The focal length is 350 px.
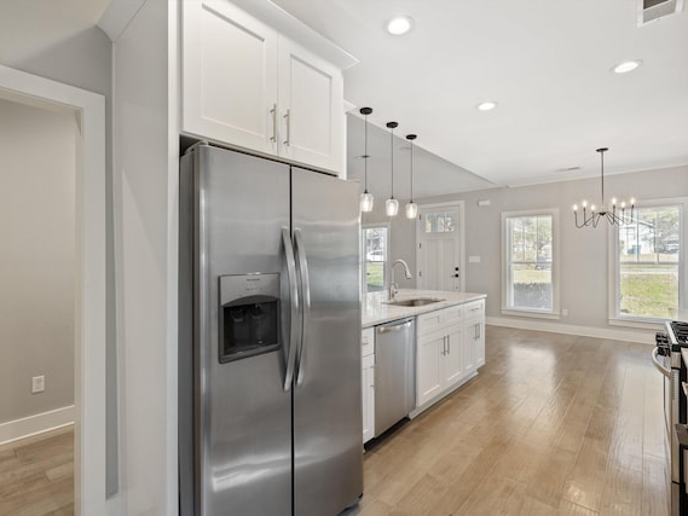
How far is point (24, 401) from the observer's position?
100 inches

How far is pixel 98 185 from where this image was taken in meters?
1.71

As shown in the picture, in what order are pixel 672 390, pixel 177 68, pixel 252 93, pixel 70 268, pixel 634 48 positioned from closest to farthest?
pixel 177 68
pixel 252 93
pixel 672 390
pixel 634 48
pixel 70 268

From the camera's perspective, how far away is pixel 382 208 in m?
8.75

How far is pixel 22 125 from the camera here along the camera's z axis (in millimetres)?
2536

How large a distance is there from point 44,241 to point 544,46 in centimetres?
380

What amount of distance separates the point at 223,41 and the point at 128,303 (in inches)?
48.5

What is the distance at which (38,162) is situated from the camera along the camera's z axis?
2614 millimetres

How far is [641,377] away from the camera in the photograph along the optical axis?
3.90 metres

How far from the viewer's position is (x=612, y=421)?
2.92 m

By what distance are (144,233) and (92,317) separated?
0.61 metres

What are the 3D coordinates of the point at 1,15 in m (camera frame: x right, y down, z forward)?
(-1.48, -1.05, 1.47)

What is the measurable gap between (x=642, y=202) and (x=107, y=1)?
6871mm

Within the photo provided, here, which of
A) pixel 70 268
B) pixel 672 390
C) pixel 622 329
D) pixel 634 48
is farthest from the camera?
pixel 622 329

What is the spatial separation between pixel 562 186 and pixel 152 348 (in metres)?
6.81

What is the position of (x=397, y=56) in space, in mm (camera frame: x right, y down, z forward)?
(332, -1275, 2218)

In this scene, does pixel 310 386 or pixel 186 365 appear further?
pixel 310 386

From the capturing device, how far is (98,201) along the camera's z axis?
1715mm

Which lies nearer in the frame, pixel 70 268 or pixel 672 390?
pixel 672 390

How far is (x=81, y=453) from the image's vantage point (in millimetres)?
1672

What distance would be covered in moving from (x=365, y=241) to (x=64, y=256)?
23.0ft

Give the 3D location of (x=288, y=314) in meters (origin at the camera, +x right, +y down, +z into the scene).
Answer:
(-0.24, 0.24, 1.47)
